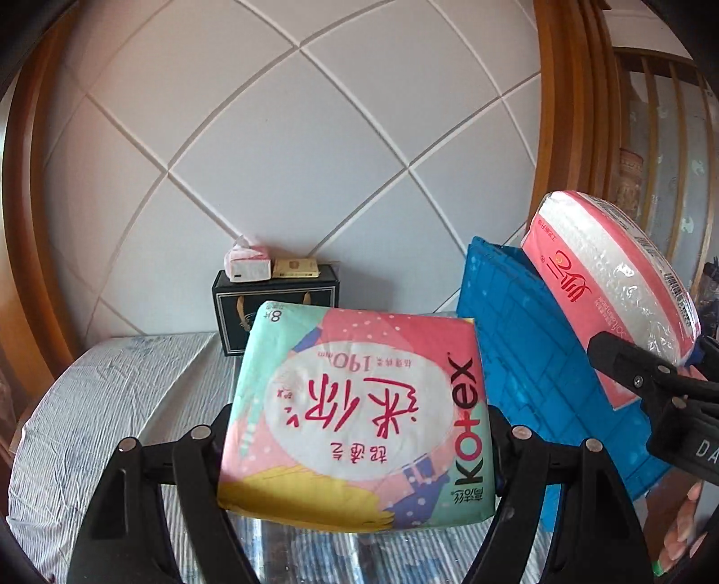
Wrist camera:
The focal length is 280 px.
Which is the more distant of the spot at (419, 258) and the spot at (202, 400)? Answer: The spot at (419, 258)
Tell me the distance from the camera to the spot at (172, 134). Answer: 425 millimetres
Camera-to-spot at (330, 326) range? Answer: 98 millimetres
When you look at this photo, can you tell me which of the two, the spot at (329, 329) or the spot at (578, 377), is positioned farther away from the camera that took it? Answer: The spot at (578, 377)
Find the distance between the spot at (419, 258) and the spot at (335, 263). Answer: 238 millimetres
